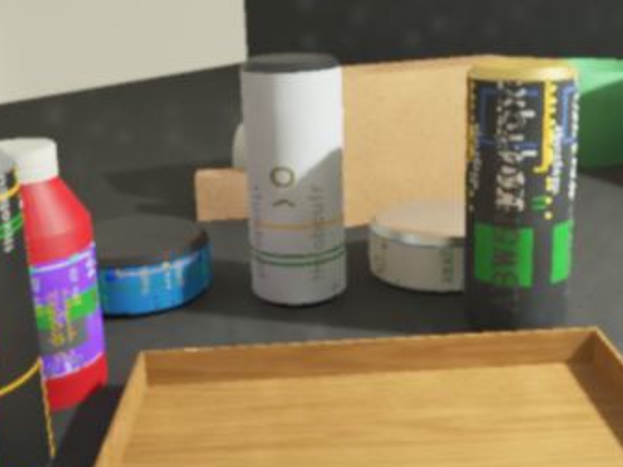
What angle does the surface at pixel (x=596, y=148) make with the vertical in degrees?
Around 14°
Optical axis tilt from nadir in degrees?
Around 72°
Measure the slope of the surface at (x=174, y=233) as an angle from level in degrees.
Around 0°
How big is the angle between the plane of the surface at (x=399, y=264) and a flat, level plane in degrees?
Around 90°
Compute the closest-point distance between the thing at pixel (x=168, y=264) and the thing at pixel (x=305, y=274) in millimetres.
Around 25 mm
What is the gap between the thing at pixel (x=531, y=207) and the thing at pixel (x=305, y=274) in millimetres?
Around 71 mm
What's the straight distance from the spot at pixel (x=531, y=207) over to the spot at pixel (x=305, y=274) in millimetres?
Around 130 mm
